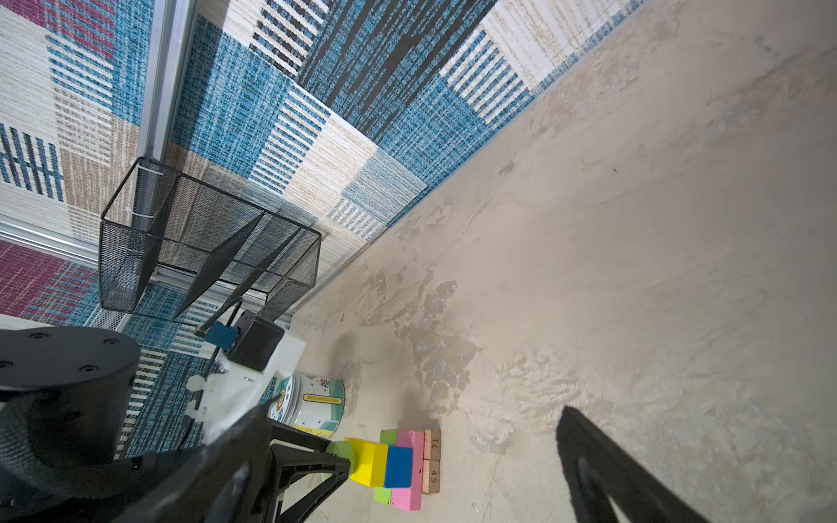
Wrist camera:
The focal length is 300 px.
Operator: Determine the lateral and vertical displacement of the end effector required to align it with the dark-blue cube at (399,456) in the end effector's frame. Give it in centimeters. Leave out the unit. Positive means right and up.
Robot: [-1.1, -19.0]
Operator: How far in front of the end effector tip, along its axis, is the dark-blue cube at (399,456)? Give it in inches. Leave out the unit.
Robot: 4.1
